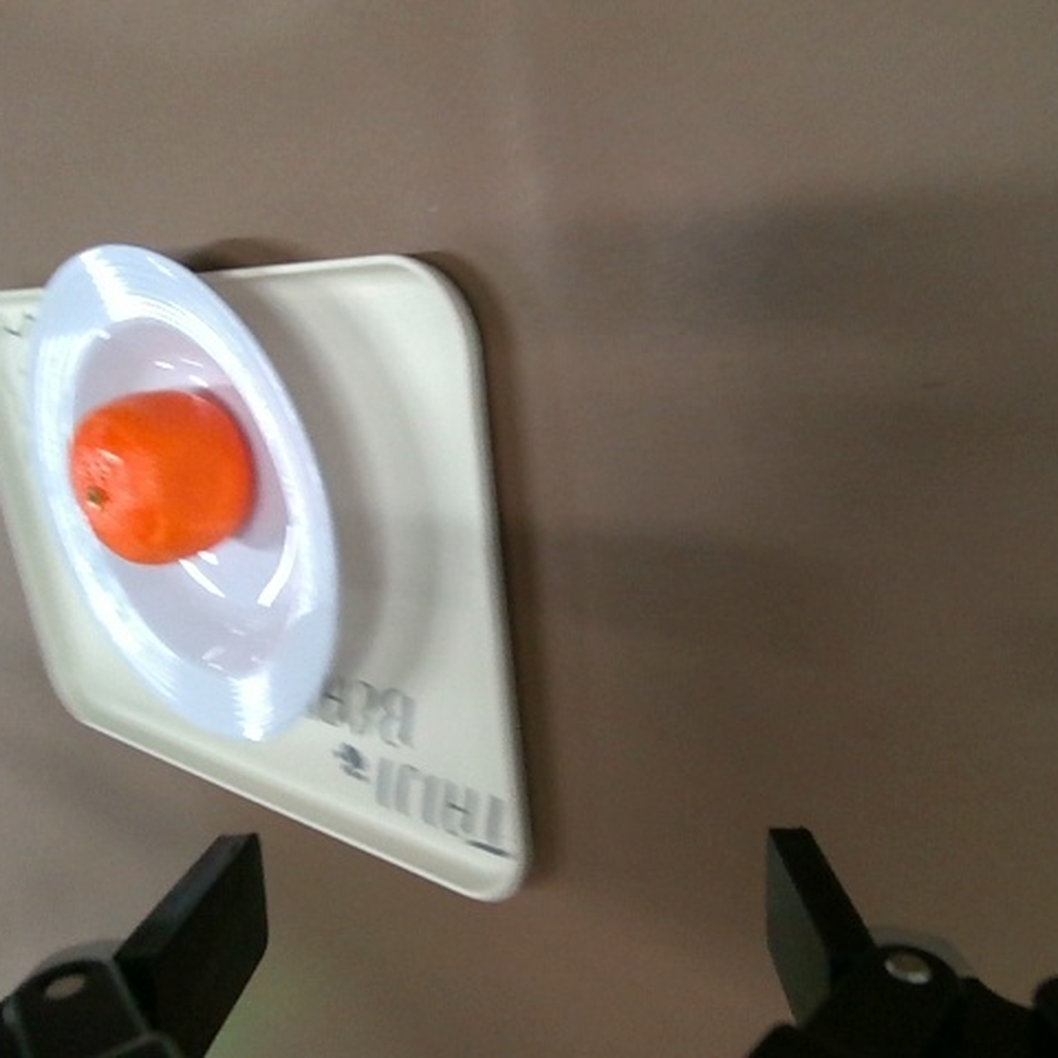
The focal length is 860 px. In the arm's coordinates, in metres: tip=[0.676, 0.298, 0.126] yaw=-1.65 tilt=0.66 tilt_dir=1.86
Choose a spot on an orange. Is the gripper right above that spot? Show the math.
Orange: pixel (162, 474)
Going straight down, the gripper lands at: (777, 612)
Offset right in the image ≈ -0.242 m
Offset up in the image ≈ 0.020 m
Image right, in the arm's axes = (cos(yaw), sin(yaw)) = (cos(-1.65), sin(-1.65)) = (-0.079, -0.997)
Image up, in the arm's axes = (-sin(yaw), cos(yaw)) = (0.997, -0.079)
Move = offset right · image right + offset up · image up = -0.242 · (-0.079, -0.997) + 0.020 · (0.997, -0.079) = (0.039, 0.240) m
Target = tip + move = (0.676, 0.298) + (0.039, 0.240) = (0.715, 0.538) m
Length of the move = √(0.039² + 0.240²) = 0.243 m
Lined up (within 0.02 m)? 0.243 ≥ 0.02, so no
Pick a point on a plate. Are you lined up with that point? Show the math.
Plate: pixel (256, 662)
Going straight down, the gripper lands at: (777, 612)
Offset right in the image ≈ -0.241 m
Offset up in the image ≈ -0.077 m
Image right, in the arm's axes = (cos(yaw), sin(yaw)) = (cos(-1.65), sin(-1.65)) = (-0.079, -0.997)
Image up, in the arm's axes = (-sin(yaw), cos(yaw)) = (0.997, -0.079)
Move = offset right · image right + offset up · image up = -0.241 · (-0.079, -0.997) + (-0.077) · (0.997, -0.079) = (-0.058, 0.246) m
Target = tip + move = (0.676, 0.298) + (-0.058, 0.246) = (0.618, 0.544) m
Length of the move = √((-0.058)² + 0.246²) = 0.253 m
Lined up (within 0.02 m)? 0.253 ≥ 0.02, so no
